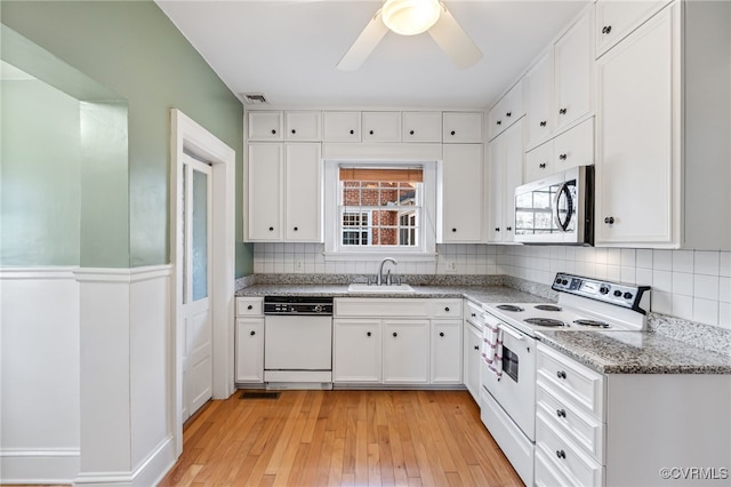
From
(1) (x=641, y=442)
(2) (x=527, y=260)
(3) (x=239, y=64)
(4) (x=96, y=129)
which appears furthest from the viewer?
(2) (x=527, y=260)

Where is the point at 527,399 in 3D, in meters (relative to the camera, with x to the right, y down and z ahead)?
(0.91, 0.87, 1.89)

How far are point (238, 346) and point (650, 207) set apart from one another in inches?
120

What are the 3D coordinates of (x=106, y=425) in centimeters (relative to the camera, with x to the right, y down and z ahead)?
(-130, 91, 169)

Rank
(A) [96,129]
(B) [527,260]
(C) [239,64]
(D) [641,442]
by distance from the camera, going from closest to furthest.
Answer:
(D) [641,442], (A) [96,129], (C) [239,64], (B) [527,260]

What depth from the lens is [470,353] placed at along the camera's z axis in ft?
9.69

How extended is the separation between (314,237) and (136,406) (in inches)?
78.2

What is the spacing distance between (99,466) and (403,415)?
1.91 meters

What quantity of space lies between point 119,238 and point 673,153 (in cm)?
251

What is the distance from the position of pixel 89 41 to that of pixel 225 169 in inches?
58.0

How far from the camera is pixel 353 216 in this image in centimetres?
374

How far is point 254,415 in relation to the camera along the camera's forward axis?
8.65ft

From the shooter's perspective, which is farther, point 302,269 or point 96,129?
point 302,269

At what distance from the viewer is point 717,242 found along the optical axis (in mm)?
1381

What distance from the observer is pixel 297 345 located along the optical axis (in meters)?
3.05

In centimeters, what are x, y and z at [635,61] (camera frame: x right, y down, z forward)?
(124, -84, 155)

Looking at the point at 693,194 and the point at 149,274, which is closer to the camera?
the point at 693,194

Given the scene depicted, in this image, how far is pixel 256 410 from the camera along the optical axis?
271 centimetres

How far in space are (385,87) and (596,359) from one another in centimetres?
249

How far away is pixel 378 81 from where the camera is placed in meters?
2.79

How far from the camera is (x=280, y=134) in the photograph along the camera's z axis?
3.35 m

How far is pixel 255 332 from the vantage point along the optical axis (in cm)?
304

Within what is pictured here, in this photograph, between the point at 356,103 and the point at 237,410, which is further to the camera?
the point at 356,103
